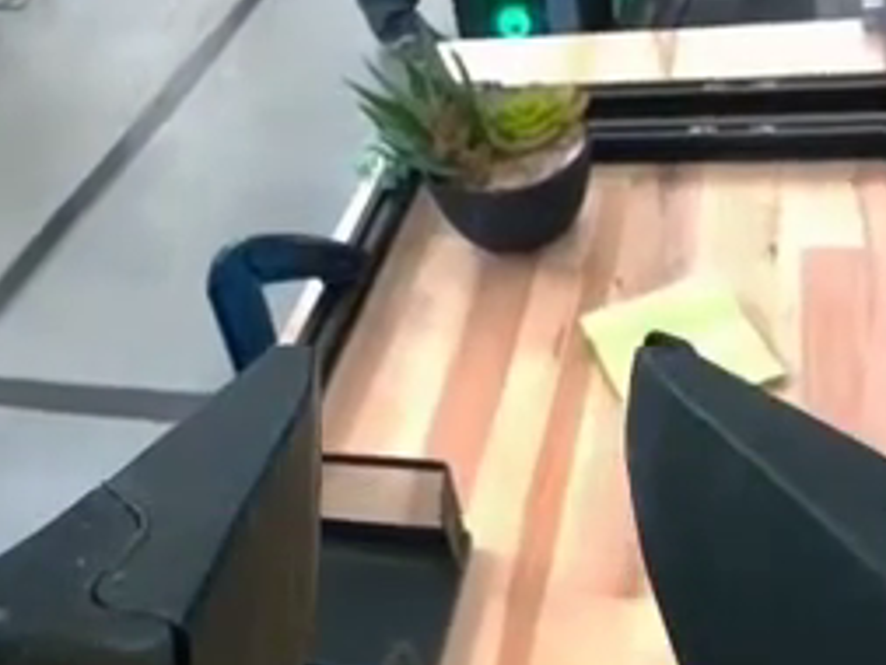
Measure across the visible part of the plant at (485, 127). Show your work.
Physical size: about 12.6 cm
Edges: (359, 84), (561, 153)
Apparent size = sqrt((561 - 359)^2 + (153 - 84)^2) = 213 px
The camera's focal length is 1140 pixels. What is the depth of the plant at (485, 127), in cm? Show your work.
Depth = focal length * physical size / apparent size = 1140 * 12.6 / 213 = 67.4 cm
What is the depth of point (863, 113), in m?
0.708
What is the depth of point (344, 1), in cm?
322.8
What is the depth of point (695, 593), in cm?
8.8
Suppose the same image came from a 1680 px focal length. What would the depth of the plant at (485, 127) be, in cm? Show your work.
Depth = focal length * physical size / apparent size = 1680 * 12.6 / 213 = 99.4 cm
